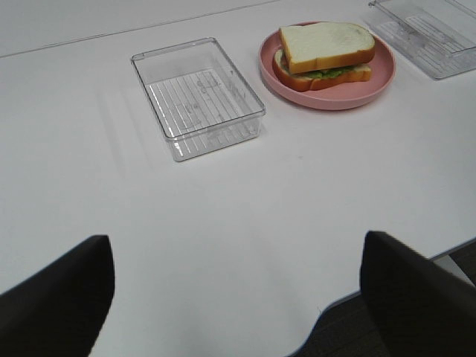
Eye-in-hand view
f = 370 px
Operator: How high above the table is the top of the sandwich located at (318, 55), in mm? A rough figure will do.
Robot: 57
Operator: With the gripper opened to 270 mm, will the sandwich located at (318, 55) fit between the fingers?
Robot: Yes
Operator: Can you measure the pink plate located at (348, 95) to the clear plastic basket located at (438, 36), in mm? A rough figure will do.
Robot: 257
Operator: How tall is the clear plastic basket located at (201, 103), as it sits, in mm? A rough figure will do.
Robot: 47
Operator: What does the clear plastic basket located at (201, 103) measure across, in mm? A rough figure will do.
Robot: 135
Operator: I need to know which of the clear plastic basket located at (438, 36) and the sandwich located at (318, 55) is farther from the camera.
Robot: clear plastic basket
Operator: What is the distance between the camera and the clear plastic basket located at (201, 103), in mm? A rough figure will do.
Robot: 546
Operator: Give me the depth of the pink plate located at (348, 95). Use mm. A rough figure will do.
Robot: 552
